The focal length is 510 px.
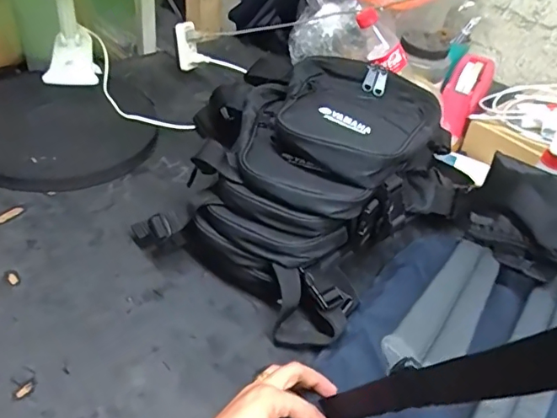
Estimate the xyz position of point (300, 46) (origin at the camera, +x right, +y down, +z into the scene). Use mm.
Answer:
(39, -291, 916)

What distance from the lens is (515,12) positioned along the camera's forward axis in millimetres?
1119

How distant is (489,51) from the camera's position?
46.77 inches

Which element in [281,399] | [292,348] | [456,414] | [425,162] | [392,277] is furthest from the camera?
[425,162]

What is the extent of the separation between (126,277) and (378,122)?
33.7 cm

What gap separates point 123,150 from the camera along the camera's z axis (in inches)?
29.03

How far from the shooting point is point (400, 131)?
1.922ft

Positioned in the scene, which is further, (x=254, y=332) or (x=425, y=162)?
(x=425, y=162)

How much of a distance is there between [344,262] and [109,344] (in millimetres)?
280

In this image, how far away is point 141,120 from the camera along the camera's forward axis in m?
0.787

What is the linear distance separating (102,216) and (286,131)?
0.283 metres

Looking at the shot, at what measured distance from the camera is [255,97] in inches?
25.61

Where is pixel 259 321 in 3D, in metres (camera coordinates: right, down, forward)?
(-0.021, 0.123, 0.557)

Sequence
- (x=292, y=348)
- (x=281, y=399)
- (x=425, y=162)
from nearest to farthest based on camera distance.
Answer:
(x=281, y=399) → (x=292, y=348) → (x=425, y=162)

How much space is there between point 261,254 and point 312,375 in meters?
0.136

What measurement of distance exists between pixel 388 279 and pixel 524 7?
2.678 ft

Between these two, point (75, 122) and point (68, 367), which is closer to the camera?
point (68, 367)

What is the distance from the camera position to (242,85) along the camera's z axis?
74.1cm

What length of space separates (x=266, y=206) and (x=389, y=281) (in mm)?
187

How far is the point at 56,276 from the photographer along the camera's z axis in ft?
1.868

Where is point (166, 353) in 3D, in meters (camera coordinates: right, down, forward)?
(-0.111, 0.143, 0.505)

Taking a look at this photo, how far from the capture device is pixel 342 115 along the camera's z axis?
1.884 feet
